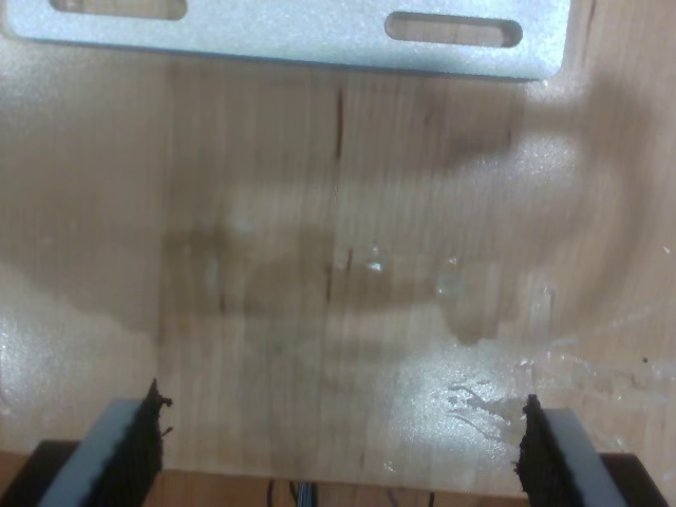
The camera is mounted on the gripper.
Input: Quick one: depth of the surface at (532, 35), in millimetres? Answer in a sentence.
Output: In camera coordinates, the surface at (532, 35) has a depth of 149 millimetres.
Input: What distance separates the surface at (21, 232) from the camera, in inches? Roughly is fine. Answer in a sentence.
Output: The range from the camera to the surface at (21, 232) is 6 inches.
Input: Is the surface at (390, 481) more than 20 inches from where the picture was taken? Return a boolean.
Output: False
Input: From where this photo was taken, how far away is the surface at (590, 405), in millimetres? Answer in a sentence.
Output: From the lens, the surface at (590, 405) is about 173 millimetres away.
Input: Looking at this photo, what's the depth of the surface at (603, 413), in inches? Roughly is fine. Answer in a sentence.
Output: The surface at (603, 413) sits 7 inches from the camera.
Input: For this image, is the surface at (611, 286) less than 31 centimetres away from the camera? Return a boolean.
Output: True
